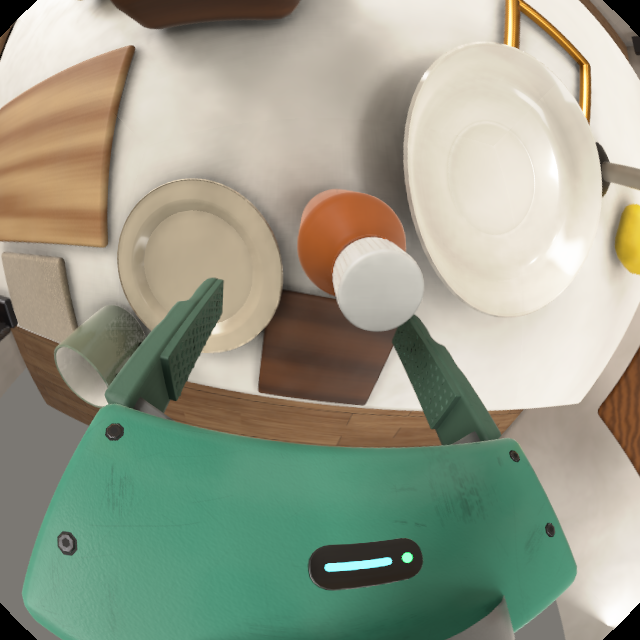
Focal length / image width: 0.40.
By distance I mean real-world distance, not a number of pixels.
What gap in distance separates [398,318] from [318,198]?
3.52 inches

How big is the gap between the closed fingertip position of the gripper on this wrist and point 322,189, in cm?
9.3

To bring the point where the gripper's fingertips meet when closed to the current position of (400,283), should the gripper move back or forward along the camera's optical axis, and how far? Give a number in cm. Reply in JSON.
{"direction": "back", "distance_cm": 7.7}

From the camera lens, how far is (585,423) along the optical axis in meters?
0.980

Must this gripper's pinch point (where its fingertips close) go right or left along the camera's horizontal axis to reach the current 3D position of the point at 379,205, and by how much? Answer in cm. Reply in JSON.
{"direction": "right", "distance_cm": 2.9}

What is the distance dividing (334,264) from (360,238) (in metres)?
0.012

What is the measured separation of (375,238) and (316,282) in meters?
0.046

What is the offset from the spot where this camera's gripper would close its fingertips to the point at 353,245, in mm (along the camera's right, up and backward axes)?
(14, 18, 72)

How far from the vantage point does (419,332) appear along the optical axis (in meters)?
0.130

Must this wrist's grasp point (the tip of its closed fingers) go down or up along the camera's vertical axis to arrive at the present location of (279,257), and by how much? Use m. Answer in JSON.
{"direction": "up", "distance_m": 0.041}

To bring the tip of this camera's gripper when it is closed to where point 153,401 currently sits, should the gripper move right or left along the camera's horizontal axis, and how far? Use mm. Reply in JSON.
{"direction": "left", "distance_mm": 51}

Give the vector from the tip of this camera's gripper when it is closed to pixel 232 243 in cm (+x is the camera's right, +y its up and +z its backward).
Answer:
(-6.3, 5.4, -3.5)

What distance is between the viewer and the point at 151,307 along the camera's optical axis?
0.197 metres

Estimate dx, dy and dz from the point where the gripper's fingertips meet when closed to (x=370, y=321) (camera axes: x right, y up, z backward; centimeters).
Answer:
(1.8, -0.5, 7.2)

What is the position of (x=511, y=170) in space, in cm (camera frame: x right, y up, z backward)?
(16.3, 12.8, -15.0)

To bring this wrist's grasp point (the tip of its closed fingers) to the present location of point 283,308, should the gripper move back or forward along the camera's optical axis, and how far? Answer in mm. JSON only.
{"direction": "forward", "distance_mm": 62}

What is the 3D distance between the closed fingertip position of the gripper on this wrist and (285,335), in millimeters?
81

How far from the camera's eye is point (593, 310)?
0.777 ft

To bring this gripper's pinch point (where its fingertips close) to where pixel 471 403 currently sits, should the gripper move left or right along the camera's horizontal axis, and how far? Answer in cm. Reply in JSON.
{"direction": "right", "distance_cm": 6.2}

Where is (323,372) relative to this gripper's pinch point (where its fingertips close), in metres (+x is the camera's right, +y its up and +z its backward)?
(0.007, -0.055, -0.098)
